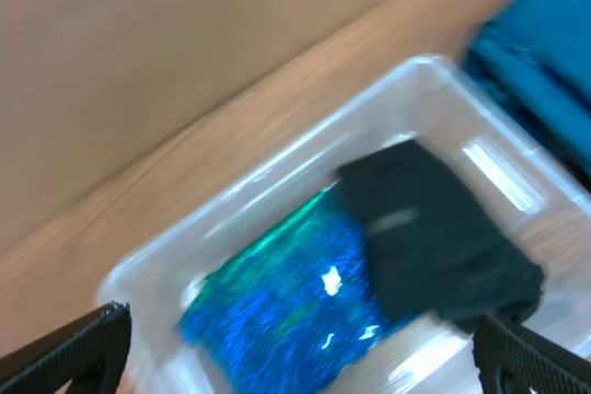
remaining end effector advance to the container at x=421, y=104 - 0.308 meters
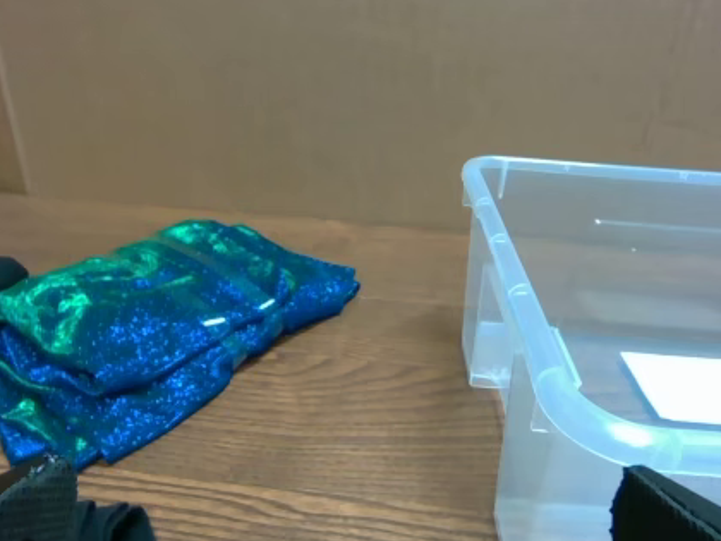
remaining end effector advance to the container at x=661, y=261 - 0.300 meters
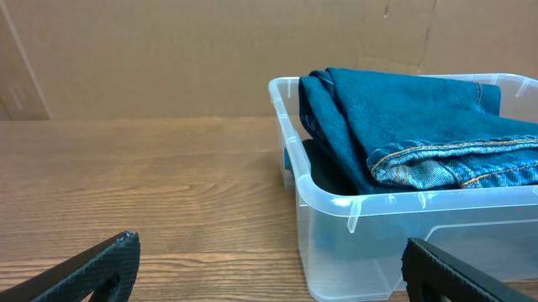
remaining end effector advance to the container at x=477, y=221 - 0.078 meters
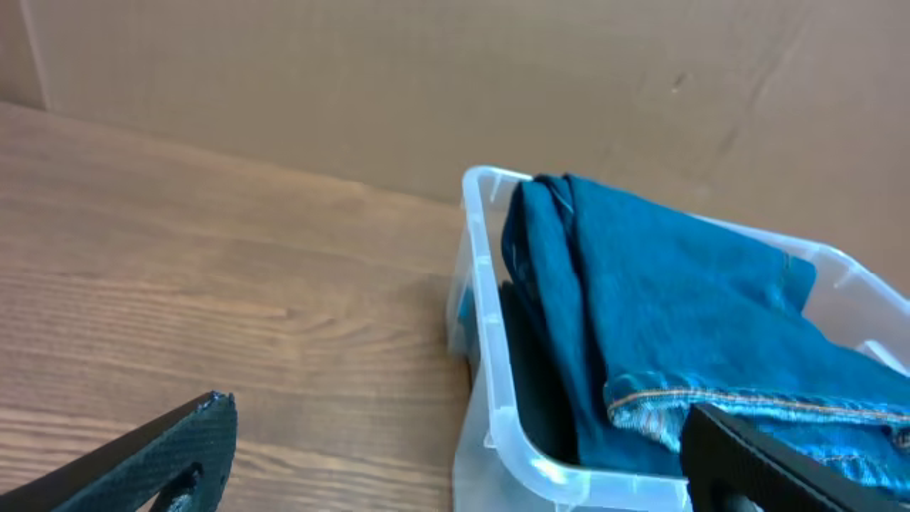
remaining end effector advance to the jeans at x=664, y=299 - 0.172 meters
